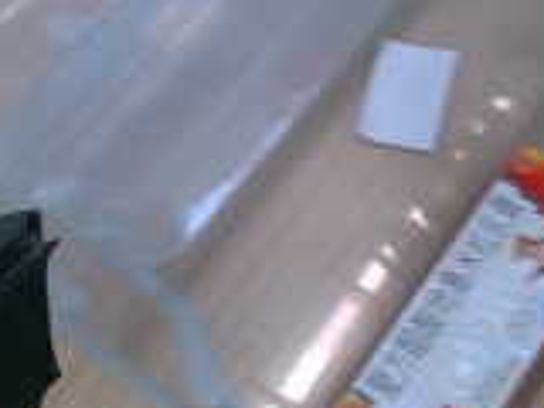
Distance (the surface at (215, 188), the surface at (406, 18)) (m): 0.117
more distant of the surface at (450, 212) / the surface at (511, 11): surface at (511, 11)
the surface at (215, 188) camera range (m): 0.300
proximity winner the surface at (266, 256) vs the surface at (406, 18): surface at (266, 256)
depth at the surface at (110, 351) (m): 0.271
the surface at (110, 351) to the surface at (511, 11) straight line (m): 0.222
